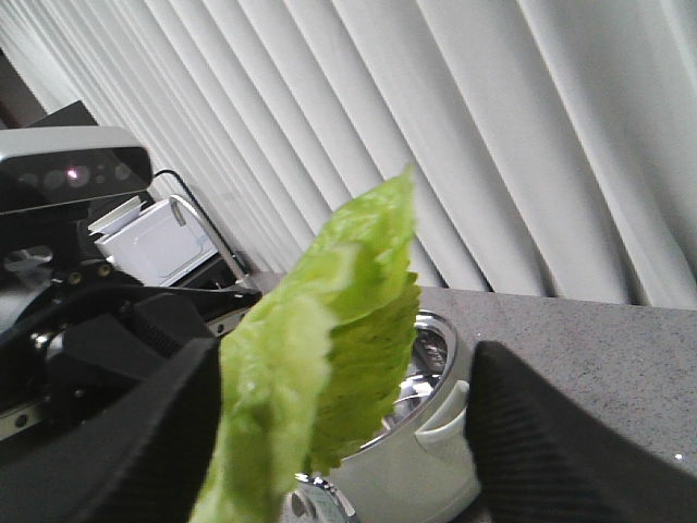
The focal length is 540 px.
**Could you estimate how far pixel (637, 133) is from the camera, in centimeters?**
It's 56.8cm away.

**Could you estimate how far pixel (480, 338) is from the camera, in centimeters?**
It's 81.7cm away.

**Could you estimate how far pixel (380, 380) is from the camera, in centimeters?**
It's 15.8cm away.

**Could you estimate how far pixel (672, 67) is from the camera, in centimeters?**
It's 50.5cm away.

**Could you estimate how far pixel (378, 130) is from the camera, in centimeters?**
It's 88.2cm away.

